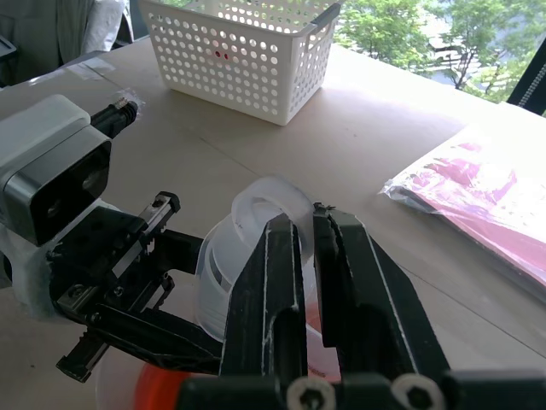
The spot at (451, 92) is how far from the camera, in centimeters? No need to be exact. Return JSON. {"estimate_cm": 60}
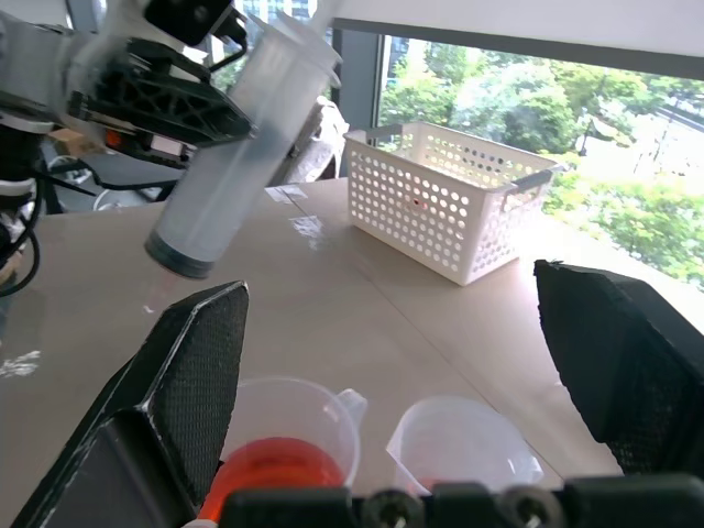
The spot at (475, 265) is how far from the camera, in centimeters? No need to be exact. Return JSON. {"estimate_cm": 54}
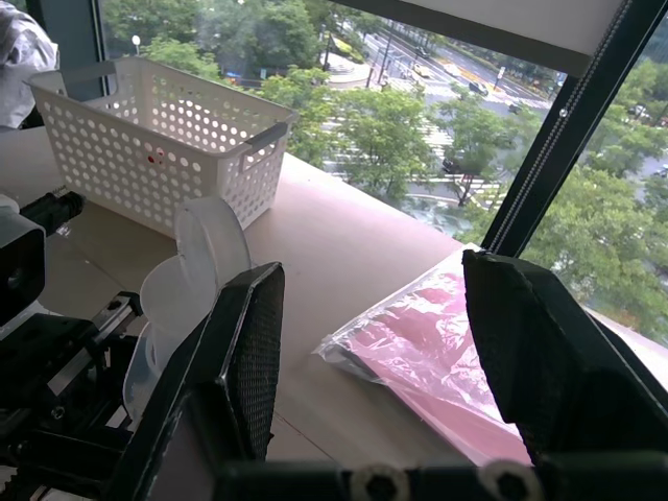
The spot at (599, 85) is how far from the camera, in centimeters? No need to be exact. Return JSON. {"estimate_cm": 53}
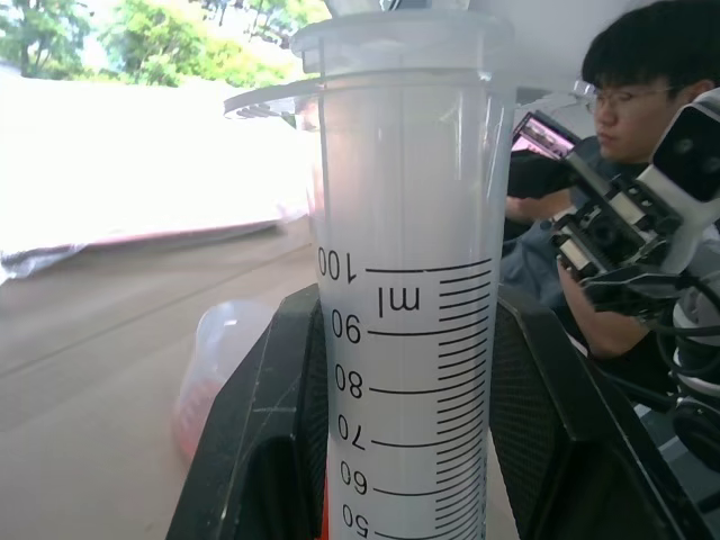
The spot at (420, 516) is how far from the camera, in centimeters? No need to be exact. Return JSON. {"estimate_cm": 8}
